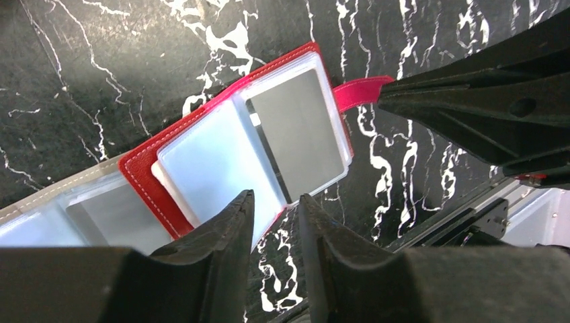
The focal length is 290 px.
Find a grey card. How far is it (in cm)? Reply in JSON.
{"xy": [290, 107], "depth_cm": 19.5}
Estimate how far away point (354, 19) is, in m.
0.226
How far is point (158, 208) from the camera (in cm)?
15.9
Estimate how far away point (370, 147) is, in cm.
27.2
